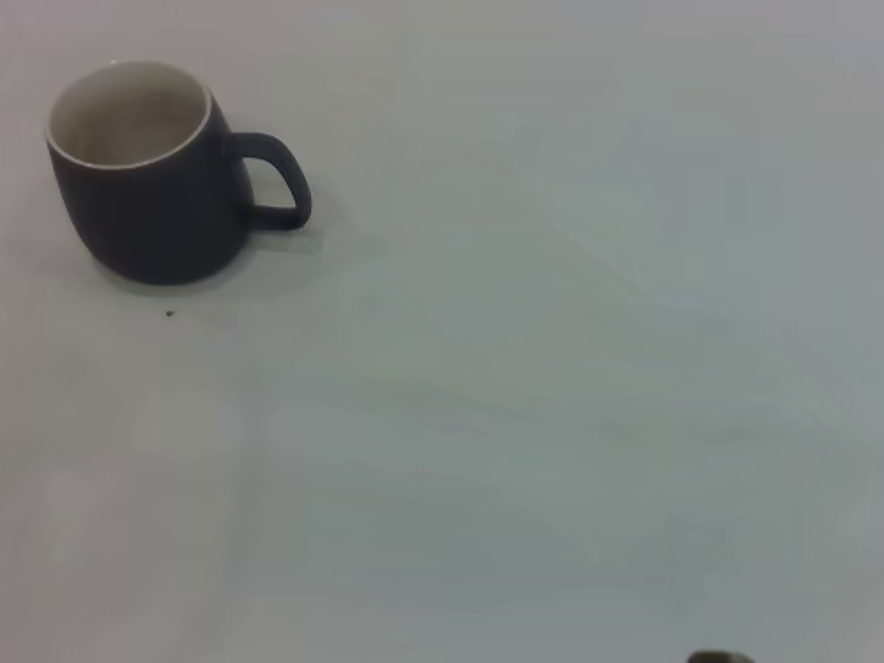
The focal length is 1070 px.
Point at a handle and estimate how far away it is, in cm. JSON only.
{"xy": [246, 145], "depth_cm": 54.6}
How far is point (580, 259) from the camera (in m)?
0.602
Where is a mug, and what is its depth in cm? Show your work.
Location: (156, 190)
Endpoints: (69, 216), (230, 131)
Apparent size = sqrt((230 - 69)^2 + (216 - 131)^2) = 182 px
Physical size: about 9.3 cm
Depth = focal length * physical size / apparent size = 1070 * 9.3 / 182 = 54.7 cm
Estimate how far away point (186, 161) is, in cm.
51.9
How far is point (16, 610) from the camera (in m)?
0.490
